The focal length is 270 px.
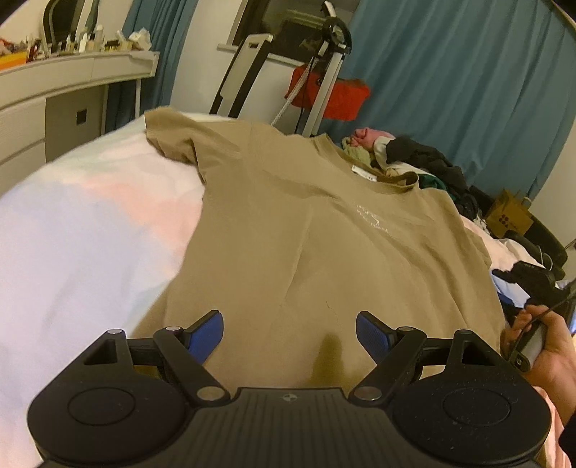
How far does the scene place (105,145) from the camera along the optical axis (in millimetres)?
304

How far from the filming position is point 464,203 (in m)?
1.130

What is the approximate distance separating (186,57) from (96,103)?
678 millimetres

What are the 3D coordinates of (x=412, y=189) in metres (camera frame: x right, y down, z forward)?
(0.260, -0.132, 0.523)

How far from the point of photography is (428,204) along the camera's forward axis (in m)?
0.488

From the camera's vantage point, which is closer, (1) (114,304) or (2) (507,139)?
(1) (114,304)

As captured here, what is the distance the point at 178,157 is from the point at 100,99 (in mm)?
1698

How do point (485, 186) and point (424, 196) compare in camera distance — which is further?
point (485, 186)

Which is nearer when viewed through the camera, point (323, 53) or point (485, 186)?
point (323, 53)

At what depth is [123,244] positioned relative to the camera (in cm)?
20.7

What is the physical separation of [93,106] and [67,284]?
183.6 centimetres

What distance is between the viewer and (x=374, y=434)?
47 mm

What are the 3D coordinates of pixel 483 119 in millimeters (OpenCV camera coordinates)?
(1192, -815, 1191)

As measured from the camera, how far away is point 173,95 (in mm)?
1464

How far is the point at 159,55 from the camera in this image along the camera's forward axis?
3.933 ft

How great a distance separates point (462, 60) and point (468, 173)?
0.737 metres

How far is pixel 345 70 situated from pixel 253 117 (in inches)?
24.63

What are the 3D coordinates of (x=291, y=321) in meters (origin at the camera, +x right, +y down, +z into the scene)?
(0.000, 0.056, 0.212)

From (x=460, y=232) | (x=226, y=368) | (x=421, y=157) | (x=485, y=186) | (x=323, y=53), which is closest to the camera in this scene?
(x=226, y=368)

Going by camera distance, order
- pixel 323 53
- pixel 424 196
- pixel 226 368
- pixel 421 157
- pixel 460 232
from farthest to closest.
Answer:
pixel 421 157 > pixel 323 53 > pixel 424 196 > pixel 460 232 > pixel 226 368

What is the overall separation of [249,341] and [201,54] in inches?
70.83

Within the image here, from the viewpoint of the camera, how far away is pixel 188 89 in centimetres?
144.3

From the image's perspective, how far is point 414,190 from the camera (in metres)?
0.518
